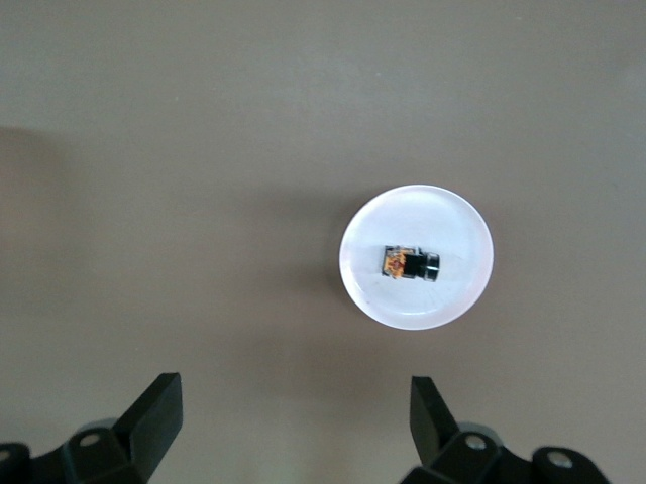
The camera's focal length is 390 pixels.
side shift to align with the plate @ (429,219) (metres; count left as positive) = -0.14
wrist frame vert delta from the tool axis to the plate (metres; positive means up) = 0.05
gripper advance to level with the plate (metres) = 0.32
